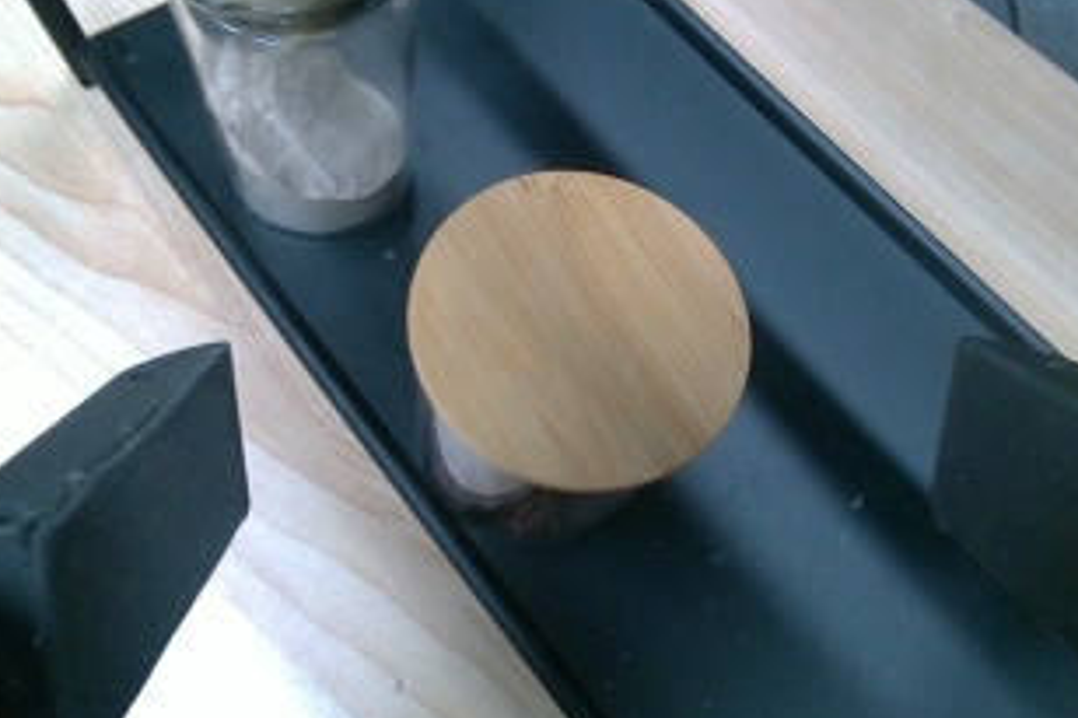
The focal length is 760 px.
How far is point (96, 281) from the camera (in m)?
0.24
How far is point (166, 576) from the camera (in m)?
0.07
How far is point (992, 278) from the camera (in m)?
0.29
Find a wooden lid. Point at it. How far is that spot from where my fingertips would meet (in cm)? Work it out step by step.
Where the fingertips would meet: at (577, 359), depth ≈ 11.2 cm
Wooden lid: at (575, 302), depth ≈ 14.9 cm
Forward = object depth - fingertip depth = 14.9 - 11.2 = 3.7 cm
Right of the fingertips ≈ 0.3 cm
Down from the fingertips ≈ -0.9 cm
Distance = √(forward² + right² + down²) = √(3.7² + 0.3² + (-0.9)²) = 3.8 cm
